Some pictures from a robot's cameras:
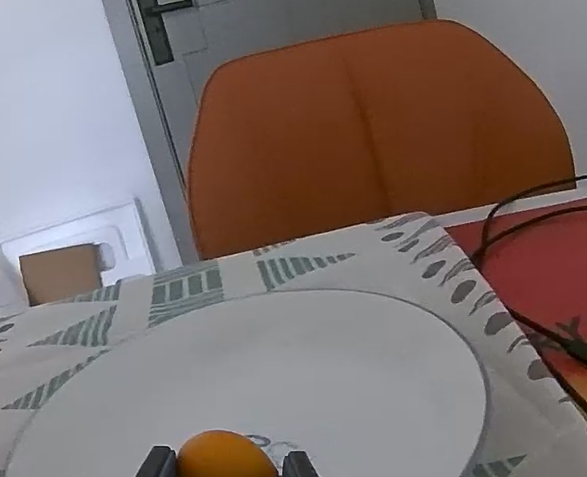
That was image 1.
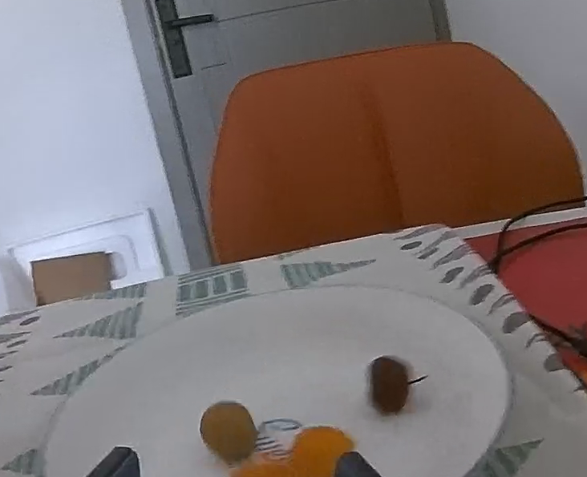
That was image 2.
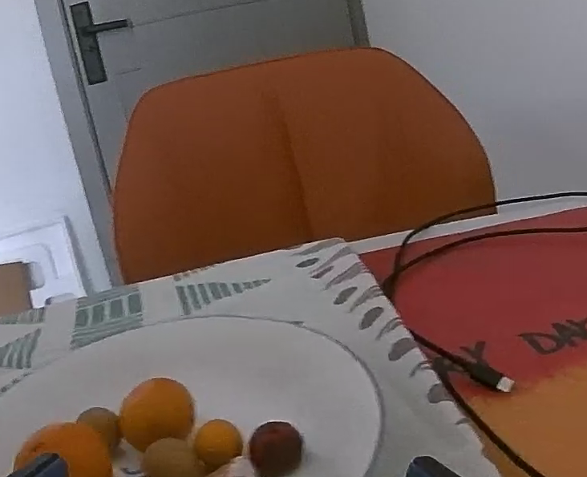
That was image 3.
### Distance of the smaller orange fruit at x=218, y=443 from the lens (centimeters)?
25.2 cm

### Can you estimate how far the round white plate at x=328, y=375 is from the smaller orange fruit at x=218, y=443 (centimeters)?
6.2 cm

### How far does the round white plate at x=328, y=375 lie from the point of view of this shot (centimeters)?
27.7 cm

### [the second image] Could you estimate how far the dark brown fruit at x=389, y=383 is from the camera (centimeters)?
26.3 cm

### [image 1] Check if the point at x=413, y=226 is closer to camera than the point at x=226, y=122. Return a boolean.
true

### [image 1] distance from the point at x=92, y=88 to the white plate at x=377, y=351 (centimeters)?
151.1 cm

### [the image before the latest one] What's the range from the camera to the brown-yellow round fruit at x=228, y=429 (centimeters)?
25.7 cm

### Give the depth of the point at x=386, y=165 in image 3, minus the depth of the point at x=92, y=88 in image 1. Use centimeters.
-81.1 cm

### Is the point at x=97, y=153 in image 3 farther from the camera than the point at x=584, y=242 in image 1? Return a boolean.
true

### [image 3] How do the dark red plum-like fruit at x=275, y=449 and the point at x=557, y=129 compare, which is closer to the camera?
the dark red plum-like fruit at x=275, y=449

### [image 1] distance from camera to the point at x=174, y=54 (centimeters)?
157.7 cm

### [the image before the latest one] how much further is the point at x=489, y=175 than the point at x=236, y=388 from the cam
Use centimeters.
43.9 cm

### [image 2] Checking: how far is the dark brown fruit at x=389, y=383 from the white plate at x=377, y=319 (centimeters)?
5.7 cm

